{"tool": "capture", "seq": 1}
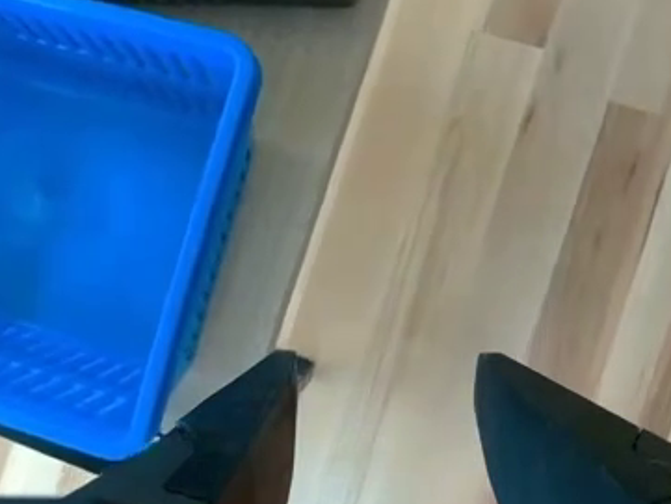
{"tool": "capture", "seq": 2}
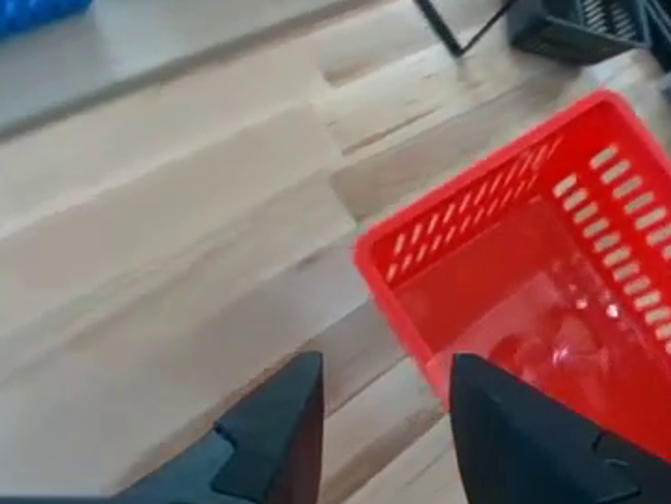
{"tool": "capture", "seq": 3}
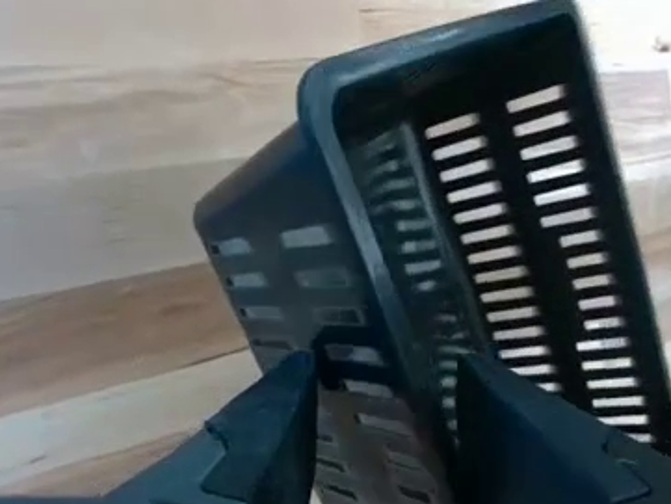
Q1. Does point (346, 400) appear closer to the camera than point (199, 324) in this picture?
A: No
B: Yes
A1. B

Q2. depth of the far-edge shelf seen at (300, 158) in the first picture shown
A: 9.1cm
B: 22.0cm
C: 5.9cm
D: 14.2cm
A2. B

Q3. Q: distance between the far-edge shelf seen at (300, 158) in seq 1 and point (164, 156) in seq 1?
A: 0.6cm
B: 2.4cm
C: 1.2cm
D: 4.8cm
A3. D

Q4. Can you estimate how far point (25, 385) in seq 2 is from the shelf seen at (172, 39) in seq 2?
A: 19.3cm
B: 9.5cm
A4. A

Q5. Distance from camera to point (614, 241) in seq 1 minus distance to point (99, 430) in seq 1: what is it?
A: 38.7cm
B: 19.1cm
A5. B

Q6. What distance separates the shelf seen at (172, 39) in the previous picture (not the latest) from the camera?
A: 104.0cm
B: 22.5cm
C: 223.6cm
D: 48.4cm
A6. B

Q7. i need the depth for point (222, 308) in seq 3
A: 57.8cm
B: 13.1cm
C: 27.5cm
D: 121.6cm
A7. C

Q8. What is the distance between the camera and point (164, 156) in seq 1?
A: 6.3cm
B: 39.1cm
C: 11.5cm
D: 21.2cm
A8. D

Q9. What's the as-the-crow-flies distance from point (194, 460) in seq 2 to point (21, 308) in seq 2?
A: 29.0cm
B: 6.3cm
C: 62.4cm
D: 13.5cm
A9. A

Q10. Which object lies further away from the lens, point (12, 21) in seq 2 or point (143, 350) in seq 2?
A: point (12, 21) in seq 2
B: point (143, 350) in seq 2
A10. B

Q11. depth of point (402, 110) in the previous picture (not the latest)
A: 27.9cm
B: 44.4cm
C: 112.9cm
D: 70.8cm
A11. B

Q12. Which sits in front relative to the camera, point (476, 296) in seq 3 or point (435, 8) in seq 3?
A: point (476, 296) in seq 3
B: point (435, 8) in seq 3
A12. A

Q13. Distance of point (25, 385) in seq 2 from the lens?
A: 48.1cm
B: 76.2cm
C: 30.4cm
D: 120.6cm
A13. C

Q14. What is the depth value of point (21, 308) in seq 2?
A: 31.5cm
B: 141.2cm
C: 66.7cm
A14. A

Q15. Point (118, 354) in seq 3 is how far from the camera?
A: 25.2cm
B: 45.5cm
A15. A

